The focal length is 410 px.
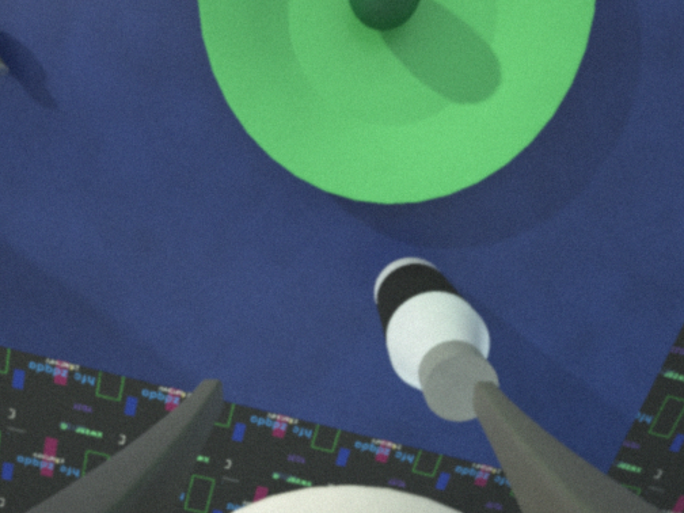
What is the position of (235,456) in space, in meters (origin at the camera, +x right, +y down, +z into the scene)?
(-0.285, 0.535, 1.108)

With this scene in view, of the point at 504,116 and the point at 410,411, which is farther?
the point at 410,411

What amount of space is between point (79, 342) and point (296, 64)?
23.9 centimetres

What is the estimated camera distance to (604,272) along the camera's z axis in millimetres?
282

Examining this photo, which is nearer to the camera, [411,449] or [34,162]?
[34,162]

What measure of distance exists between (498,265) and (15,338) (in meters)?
0.338

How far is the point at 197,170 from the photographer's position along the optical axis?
0.863 feet

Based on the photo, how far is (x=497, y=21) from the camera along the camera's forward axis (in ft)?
0.790

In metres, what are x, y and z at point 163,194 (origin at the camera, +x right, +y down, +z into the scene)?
(-0.115, -0.040, 0.267)

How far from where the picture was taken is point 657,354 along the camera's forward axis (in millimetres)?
297

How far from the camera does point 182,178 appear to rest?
0.264 m

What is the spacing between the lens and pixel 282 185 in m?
0.266

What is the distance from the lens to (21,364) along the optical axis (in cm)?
103.8

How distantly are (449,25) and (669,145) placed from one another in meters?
0.160

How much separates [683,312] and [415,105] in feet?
0.778

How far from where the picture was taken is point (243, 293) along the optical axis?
28.3cm

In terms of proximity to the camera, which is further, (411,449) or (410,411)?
(411,449)
